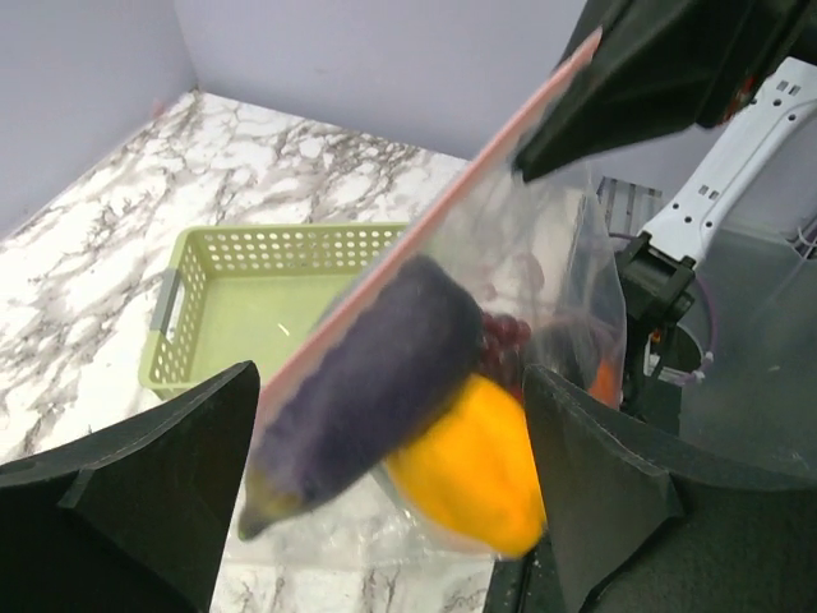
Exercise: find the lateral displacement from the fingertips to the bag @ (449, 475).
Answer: right: 24 millimeters
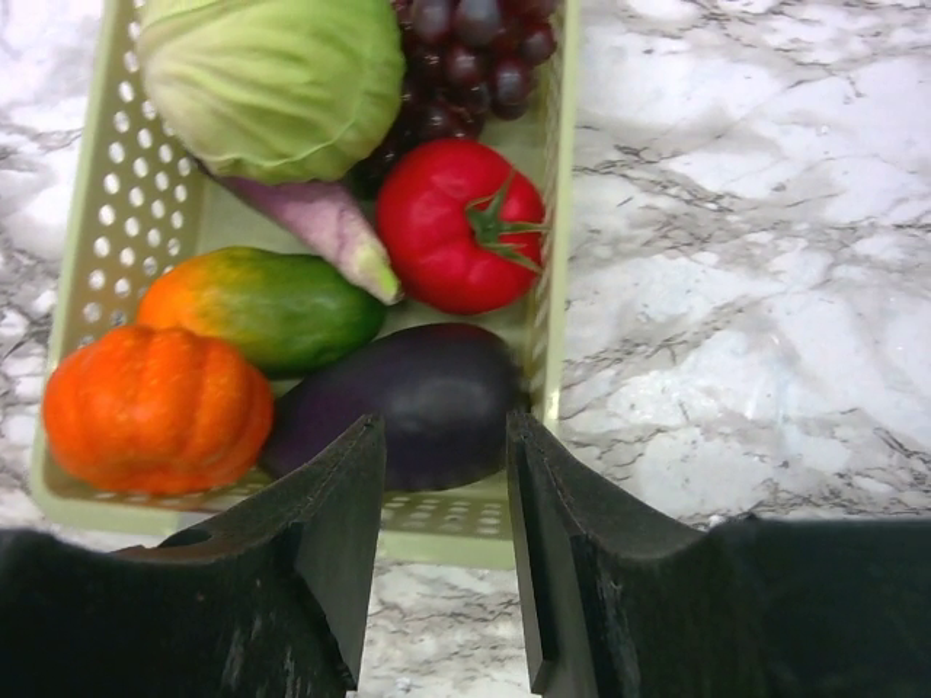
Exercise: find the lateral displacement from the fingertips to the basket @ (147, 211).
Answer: left: 152 millimeters
